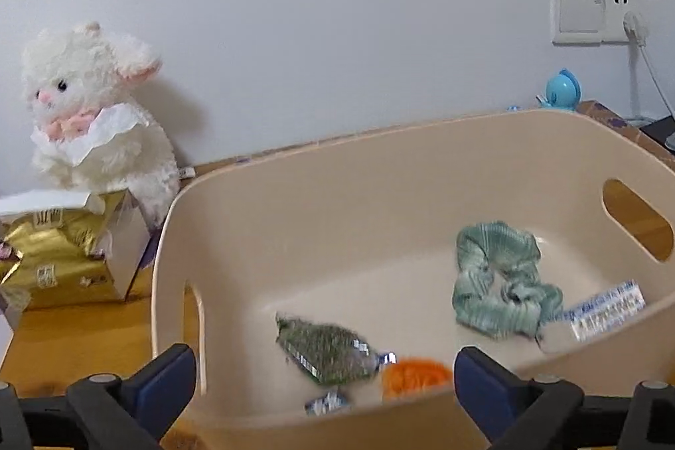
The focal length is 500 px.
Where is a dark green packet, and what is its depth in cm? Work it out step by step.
Position in the image: (326, 349)
Edge pixels: (279, 346), (379, 366)
Apparent span = √((379 - 279)² + (366 - 346)²) = 102 px
Actual span ≈ 6.2 cm
Depth = focal length · actual span / apparent span = 500 · 6.2 / 102 = 30.4 cm
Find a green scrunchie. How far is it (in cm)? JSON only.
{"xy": [499, 279], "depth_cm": 32.9}
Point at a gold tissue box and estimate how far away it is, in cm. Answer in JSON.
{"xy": [61, 253], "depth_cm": 38.3}
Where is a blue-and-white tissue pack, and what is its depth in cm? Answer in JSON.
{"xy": [602, 316], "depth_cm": 25.9}
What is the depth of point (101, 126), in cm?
42.0
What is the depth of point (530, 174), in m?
0.351
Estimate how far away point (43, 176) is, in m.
0.435
